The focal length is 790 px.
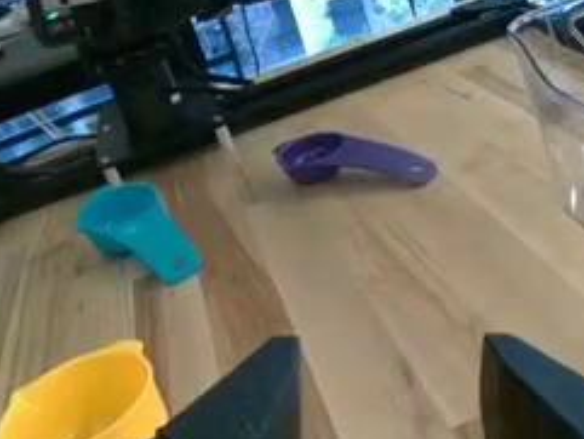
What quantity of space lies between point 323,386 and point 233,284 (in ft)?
0.426

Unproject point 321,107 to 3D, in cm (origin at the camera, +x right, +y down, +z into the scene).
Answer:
(2.8, -10.4, 73.9)

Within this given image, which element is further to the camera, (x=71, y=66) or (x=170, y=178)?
(x=71, y=66)

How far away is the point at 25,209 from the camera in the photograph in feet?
2.420

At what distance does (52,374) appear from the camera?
0.378 meters

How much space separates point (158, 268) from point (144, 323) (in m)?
0.052

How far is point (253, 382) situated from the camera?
0.286 ft

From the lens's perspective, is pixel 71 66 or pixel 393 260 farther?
pixel 71 66

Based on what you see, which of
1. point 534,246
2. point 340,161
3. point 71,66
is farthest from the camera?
point 71,66

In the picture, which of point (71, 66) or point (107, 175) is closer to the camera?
point (107, 175)

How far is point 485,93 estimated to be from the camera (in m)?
0.640

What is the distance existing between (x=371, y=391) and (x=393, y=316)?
5.7cm

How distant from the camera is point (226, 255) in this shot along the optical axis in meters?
0.522

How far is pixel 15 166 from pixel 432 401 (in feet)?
1.806

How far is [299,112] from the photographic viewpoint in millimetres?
747

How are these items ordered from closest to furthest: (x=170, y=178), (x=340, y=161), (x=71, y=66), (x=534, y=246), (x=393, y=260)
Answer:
(x=534, y=246)
(x=393, y=260)
(x=340, y=161)
(x=170, y=178)
(x=71, y=66)

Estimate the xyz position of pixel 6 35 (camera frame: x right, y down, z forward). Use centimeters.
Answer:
(-44.0, -28.4, 123.5)

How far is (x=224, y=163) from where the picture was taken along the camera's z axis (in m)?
0.681

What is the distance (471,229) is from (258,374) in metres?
0.385

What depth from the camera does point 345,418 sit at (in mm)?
348

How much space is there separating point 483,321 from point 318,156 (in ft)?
0.778

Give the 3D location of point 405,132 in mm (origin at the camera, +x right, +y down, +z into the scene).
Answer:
(90, -68, 618)

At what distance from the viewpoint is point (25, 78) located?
1.037m
